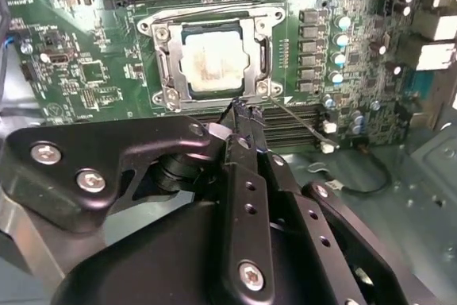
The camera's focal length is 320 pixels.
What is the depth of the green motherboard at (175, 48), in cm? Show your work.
True size ≈ 27.7 cm
Endpoints: (17, 48), (395, 48)
Size in pixels = 395 − 17 = 378 px
Depth = focal length × true size / size in pixels = 320 × 27.7 / 378 = 23.4 cm
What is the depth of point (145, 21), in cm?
21.7
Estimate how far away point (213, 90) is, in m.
0.24
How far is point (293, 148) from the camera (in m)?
0.28
